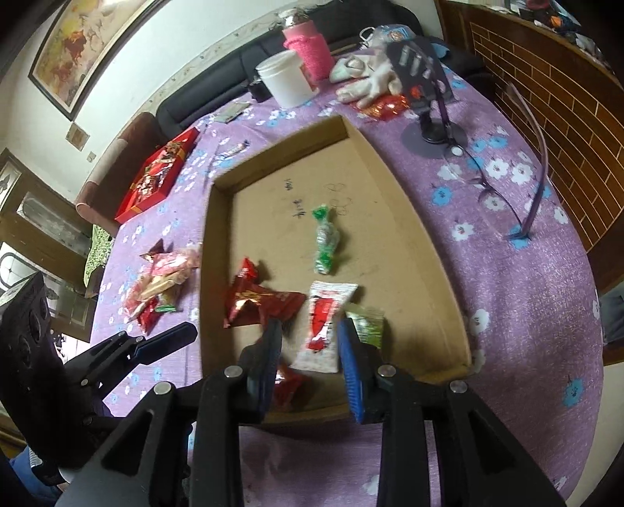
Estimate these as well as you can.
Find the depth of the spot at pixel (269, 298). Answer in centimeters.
Approx. 20cm
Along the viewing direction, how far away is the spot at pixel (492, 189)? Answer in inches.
Approx. 7in
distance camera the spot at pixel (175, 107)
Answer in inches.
Approx. 49in
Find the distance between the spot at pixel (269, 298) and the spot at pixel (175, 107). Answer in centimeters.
Approx. 180cm
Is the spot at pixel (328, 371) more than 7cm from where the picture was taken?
Yes
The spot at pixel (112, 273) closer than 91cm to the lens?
Yes
